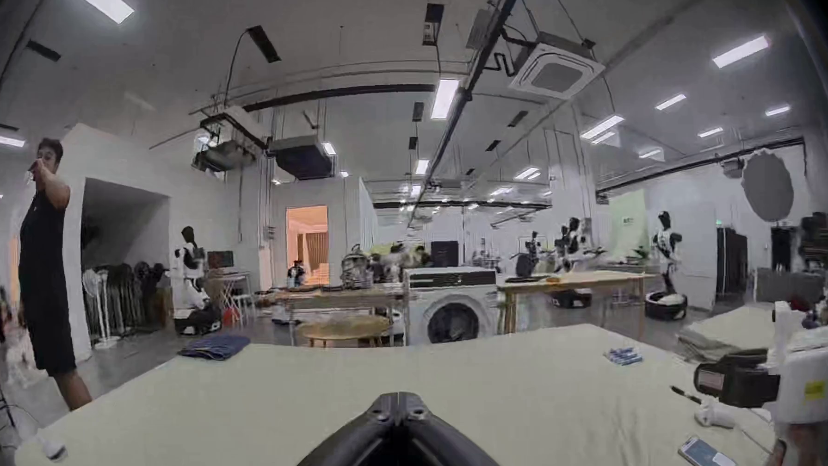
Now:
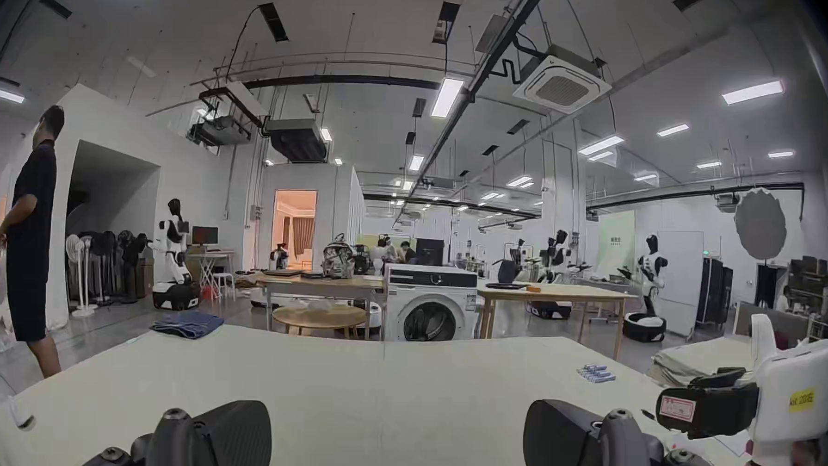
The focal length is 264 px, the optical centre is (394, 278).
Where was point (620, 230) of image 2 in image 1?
[631, 210]
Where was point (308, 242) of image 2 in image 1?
[323, 256]
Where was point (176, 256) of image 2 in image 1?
[194, 282]
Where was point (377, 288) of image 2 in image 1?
[397, 295]
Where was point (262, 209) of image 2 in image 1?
[274, 229]
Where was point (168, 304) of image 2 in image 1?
[190, 330]
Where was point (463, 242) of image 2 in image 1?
[477, 240]
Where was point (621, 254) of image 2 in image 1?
[635, 234]
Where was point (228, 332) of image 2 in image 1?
[255, 351]
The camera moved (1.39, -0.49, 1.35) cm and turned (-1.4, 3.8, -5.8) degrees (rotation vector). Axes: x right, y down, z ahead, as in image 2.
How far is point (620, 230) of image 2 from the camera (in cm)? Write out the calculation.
Same point in image 1: (631, 210)
Lens distortion: too large to triangulate
Estimated depth ≈ 394.8 cm
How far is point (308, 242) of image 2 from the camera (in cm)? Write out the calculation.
Same point in image 1: (323, 256)
Lens distortion: small
Without the rotation = (323, 256) rotated by (1.4, -3.8, 5.8) degrees = (307, 241)
Parallax in x = 307 − 308 = -1 px, too small to triangulate
Estimated depth ≈ 678.6 cm
